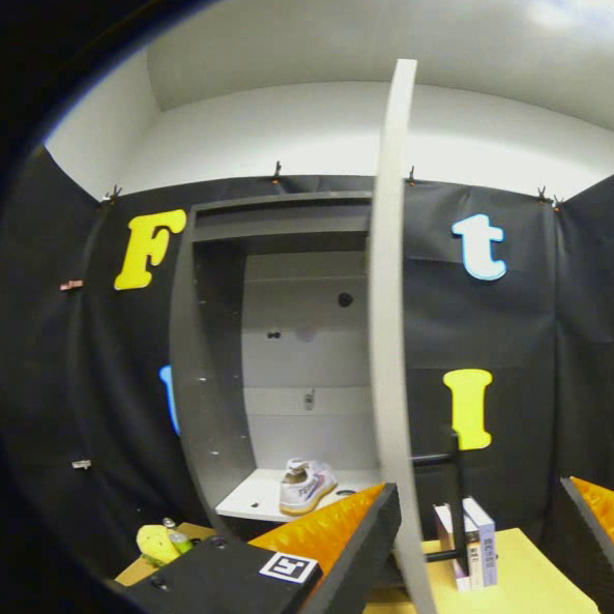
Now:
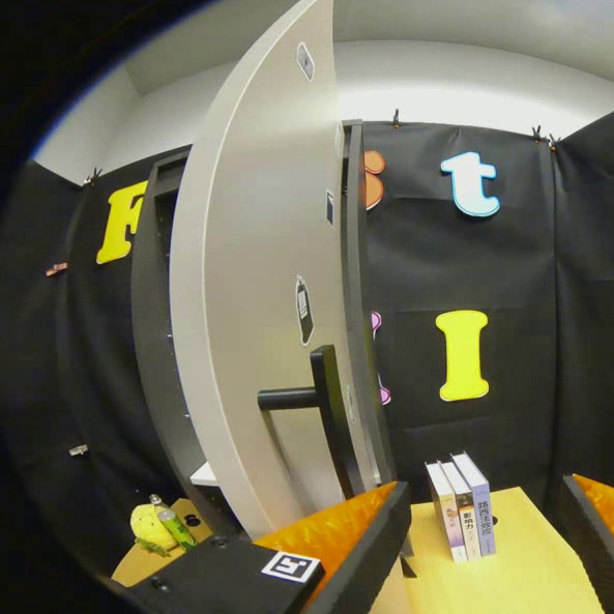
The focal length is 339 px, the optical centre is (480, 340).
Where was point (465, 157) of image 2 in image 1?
[475, 220]
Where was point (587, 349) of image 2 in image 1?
[584, 403]
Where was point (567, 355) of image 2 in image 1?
[566, 408]
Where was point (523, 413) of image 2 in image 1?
[523, 463]
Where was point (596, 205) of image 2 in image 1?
[595, 269]
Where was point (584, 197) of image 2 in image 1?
[584, 260]
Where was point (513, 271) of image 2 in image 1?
[516, 331]
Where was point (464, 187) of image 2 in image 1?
[473, 251]
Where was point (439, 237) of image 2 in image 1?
[449, 299]
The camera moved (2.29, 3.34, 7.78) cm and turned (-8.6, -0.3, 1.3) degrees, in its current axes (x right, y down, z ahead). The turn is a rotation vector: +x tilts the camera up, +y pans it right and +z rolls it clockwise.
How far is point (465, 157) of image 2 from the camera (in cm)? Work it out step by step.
Same point in image 1: (475, 220)
Lens distortion: too large to triangulate
Depth ≈ 87.2 cm
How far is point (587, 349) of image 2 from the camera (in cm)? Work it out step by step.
Same point in image 1: (584, 403)
Lens distortion: too large to triangulate
Depth ≈ 92.8 cm
